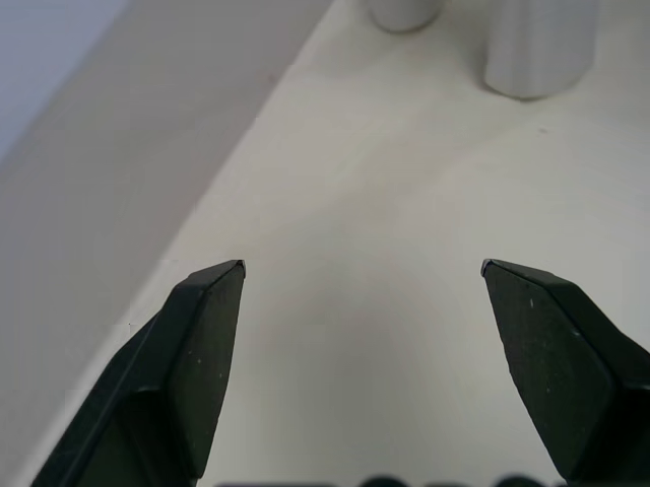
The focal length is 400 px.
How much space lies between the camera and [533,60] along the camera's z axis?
28.1 centimetres

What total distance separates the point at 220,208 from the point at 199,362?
34.8 cm

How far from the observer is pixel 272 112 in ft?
1.417

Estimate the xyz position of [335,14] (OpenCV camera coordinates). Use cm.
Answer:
(1.0, -26.9, 46.3)

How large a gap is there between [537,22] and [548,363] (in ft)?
0.878

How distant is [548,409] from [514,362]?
0.015 meters

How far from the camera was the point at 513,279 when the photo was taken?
0.293 feet

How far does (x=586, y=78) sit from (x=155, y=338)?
368 millimetres

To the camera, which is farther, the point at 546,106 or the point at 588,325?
the point at 546,106

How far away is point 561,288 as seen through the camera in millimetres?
76

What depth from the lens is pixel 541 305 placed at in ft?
0.251

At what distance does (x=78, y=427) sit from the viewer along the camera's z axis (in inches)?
2.19

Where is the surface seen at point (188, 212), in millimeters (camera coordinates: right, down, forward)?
(-144, -34, 416)

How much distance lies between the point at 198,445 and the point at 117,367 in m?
0.020

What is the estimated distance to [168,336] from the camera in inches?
2.55

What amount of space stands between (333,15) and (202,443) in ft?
1.633

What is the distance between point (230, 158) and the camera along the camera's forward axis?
0.426 meters

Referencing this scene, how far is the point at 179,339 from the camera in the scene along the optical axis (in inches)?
2.52

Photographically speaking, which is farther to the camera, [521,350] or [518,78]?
[518,78]

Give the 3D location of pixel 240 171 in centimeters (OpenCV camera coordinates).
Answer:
(-8.9, -7.5, 41.2)
